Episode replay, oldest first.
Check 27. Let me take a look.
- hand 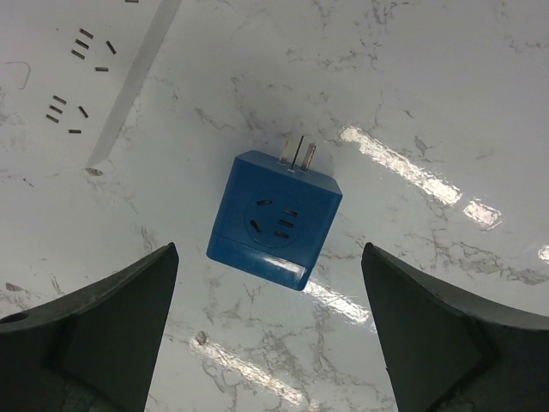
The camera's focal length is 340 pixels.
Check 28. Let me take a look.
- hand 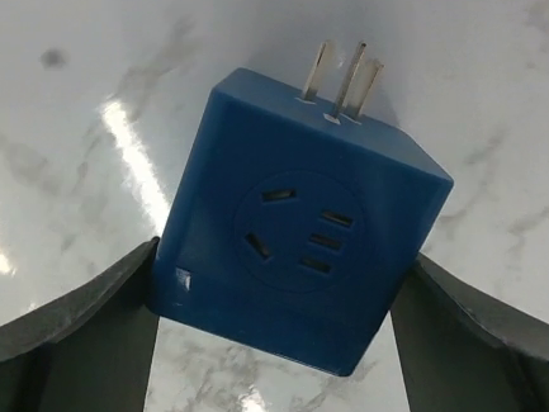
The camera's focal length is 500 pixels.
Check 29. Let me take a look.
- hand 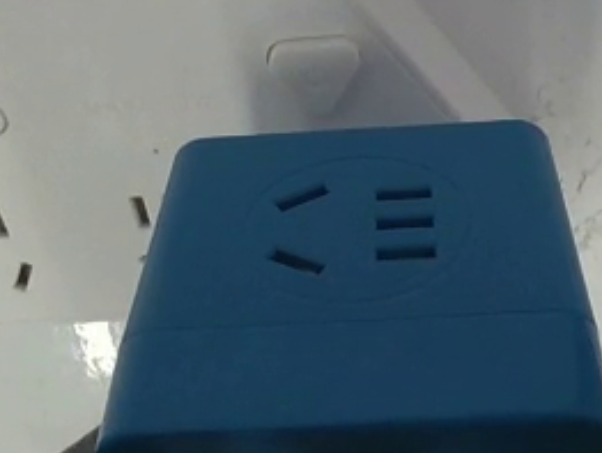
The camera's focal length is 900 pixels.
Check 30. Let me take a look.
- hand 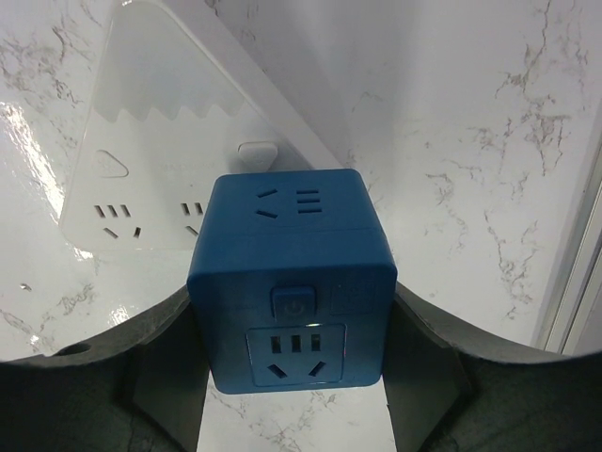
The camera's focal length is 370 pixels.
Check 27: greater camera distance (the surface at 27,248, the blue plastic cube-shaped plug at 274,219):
The surface at 27,248
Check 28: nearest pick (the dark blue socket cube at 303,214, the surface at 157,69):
The dark blue socket cube at 303,214
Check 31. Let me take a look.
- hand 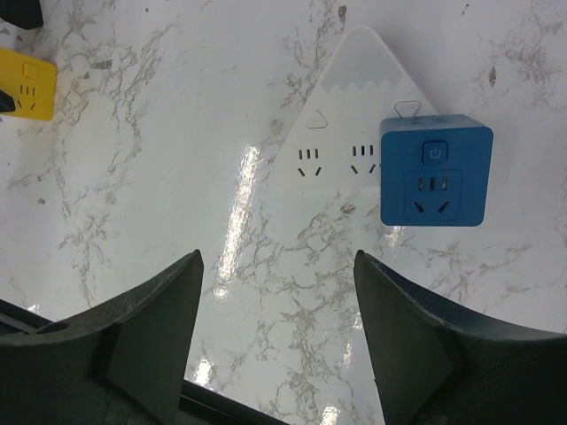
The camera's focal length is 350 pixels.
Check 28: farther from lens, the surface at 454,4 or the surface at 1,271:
The surface at 1,271
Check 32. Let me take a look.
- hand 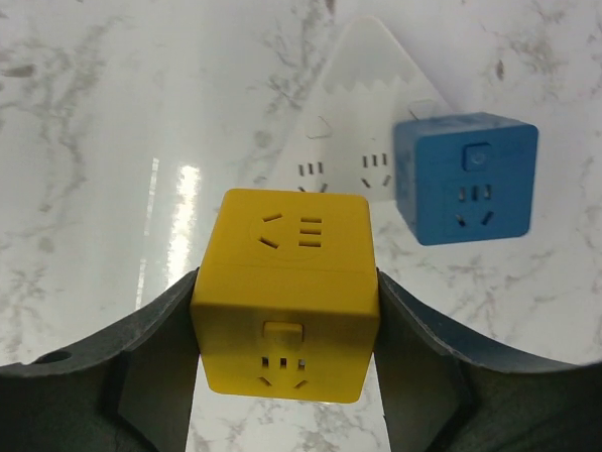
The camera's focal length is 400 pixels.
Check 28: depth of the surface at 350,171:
109 millimetres
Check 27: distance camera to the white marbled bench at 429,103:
208 millimetres
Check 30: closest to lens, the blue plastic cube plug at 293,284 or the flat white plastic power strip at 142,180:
The blue plastic cube plug
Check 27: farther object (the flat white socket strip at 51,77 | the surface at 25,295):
The surface at 25,295
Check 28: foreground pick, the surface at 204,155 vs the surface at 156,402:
The surface at 204,155
